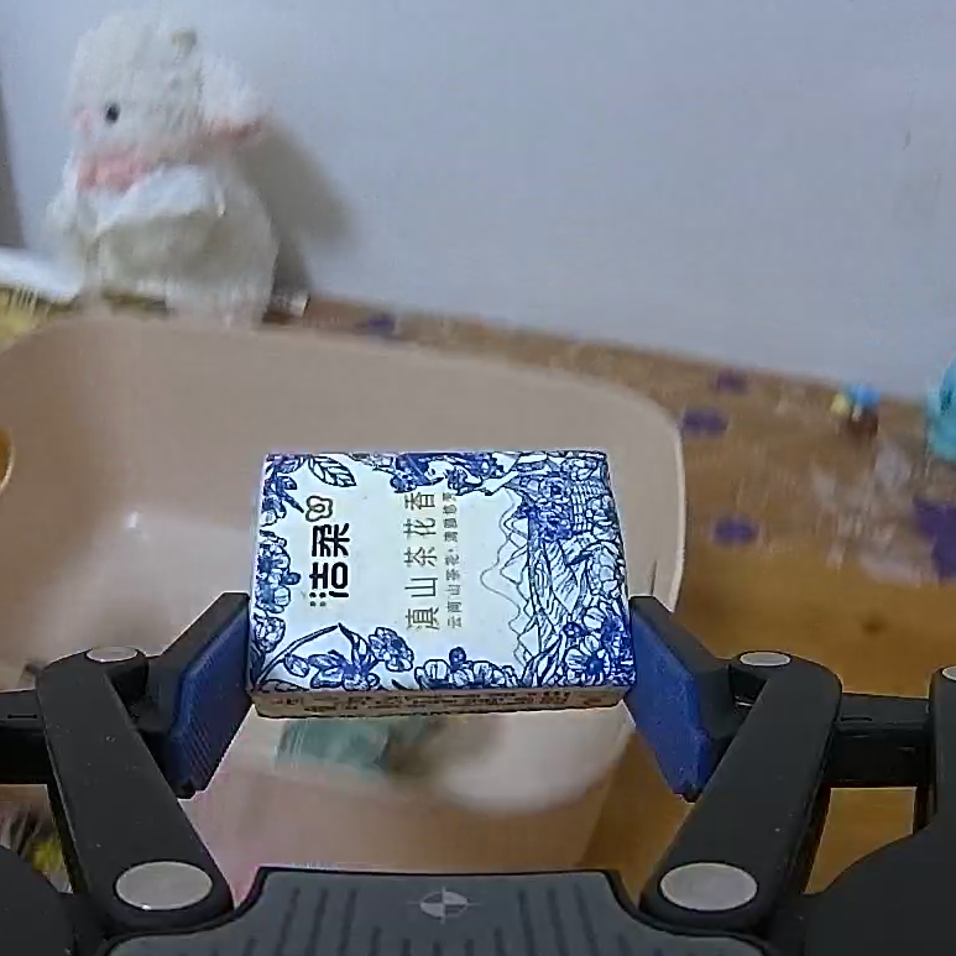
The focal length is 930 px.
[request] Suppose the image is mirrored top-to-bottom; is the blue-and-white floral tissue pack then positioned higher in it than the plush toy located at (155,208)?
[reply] yes
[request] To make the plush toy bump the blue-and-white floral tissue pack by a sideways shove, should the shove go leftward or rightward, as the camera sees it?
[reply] rightward
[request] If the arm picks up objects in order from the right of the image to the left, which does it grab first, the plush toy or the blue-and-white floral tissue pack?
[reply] the blue-and-white floral tissue pack
